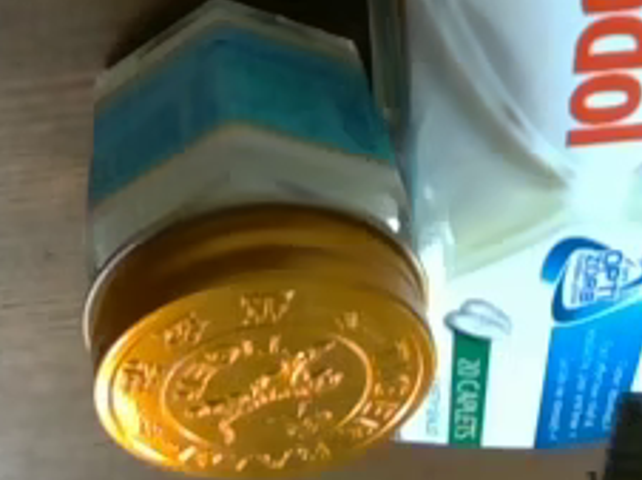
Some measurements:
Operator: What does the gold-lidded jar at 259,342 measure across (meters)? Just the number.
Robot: 0.035
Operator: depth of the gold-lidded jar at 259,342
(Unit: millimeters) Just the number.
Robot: 97
